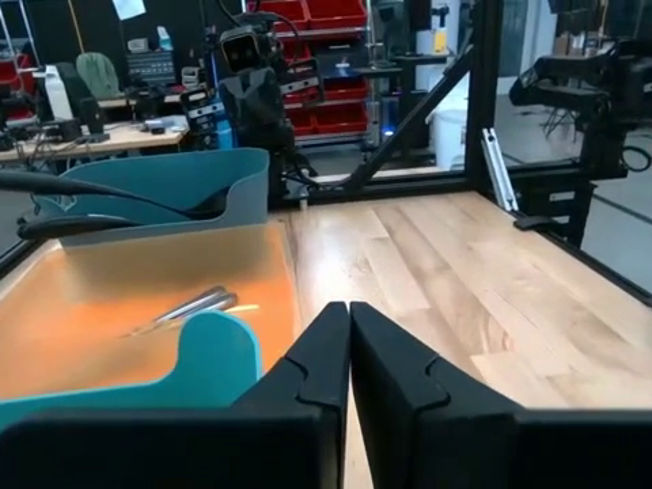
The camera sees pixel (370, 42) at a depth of 394 centimetres.
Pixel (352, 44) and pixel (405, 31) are 48 centimetres apart.
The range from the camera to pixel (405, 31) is 390 centimetres.
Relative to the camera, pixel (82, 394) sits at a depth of 24 centimetres.
